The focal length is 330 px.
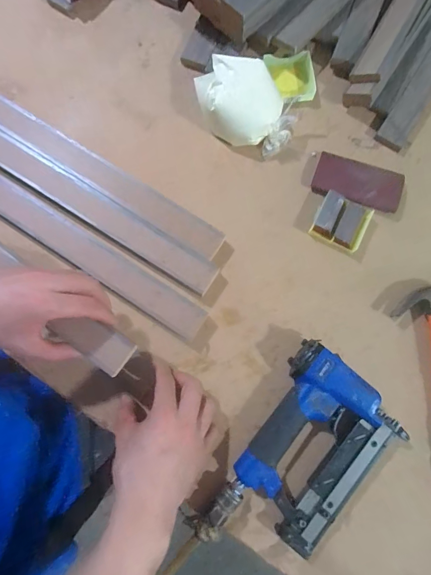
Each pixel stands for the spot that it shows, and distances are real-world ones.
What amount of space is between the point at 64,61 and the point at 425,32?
0.52m

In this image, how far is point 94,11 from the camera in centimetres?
50.0

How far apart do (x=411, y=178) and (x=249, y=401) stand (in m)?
0.37

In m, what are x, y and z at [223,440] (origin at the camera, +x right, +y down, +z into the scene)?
(0.009, 0.182, 0.396)

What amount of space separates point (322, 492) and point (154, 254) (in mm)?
331

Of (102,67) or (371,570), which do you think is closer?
(371,570)

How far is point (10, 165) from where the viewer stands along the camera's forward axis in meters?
0.43

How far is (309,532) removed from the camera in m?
0.35

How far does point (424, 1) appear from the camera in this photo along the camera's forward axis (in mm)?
467

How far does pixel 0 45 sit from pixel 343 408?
2.254 ft

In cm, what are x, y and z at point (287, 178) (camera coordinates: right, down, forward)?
(9.9, -15.0, 45.8)

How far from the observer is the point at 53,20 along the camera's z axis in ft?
1.63

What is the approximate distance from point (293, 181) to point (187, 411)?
32.5cm

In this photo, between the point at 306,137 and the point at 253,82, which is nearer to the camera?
the point at 253,82

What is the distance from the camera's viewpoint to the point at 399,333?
41.7 centimetres

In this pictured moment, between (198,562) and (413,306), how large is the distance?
4.111 feet

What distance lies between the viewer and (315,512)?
0.36 meters

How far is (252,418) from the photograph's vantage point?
40.0 cm

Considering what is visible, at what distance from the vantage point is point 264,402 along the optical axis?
0.40m

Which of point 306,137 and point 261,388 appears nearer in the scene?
point 261,388

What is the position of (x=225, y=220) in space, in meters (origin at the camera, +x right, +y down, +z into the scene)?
(0.014, -0.089, 0.445)
